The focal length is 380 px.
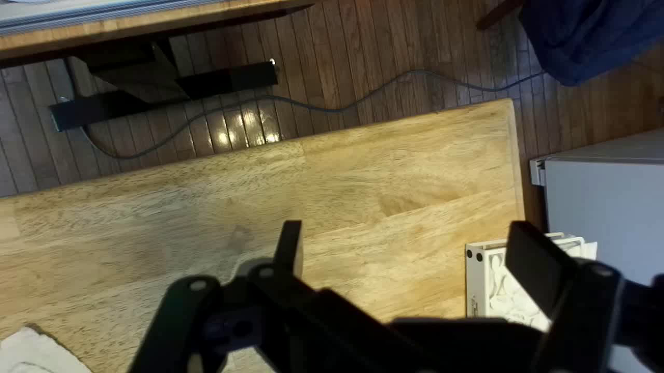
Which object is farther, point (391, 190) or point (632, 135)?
point (632, 135)

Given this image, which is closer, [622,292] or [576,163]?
[622,292]

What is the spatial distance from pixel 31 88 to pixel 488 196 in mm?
1305

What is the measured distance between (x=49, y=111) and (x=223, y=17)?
995mm

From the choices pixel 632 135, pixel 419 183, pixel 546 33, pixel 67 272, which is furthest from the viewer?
pixel 632 135

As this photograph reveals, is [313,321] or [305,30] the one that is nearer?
[313,321]

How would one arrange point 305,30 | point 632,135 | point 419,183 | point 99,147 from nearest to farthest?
point 419,183
point 99,147
point 305,30
point 632,135

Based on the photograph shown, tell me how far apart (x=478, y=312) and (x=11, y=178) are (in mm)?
1338

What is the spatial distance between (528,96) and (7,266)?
1.714 metres

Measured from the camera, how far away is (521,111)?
1.581 metres

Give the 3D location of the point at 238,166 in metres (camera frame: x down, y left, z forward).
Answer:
(-0.025, 0.103, 0.408)

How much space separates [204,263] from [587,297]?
1.240ft

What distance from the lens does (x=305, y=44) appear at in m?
1.324

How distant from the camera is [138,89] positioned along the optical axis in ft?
2.726

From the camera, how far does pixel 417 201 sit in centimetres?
46.5

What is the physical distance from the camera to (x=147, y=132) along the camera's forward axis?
1219mm

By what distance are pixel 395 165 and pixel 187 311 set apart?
37.7 cm

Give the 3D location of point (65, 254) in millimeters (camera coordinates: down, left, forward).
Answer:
(64, 266, 376)

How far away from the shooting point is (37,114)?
1.138 meters

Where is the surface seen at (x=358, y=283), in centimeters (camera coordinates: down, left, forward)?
(11.3, -2.8, 45.7)

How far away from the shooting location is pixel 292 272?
12.2 cm

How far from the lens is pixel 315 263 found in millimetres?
441

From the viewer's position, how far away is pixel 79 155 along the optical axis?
1.176 m
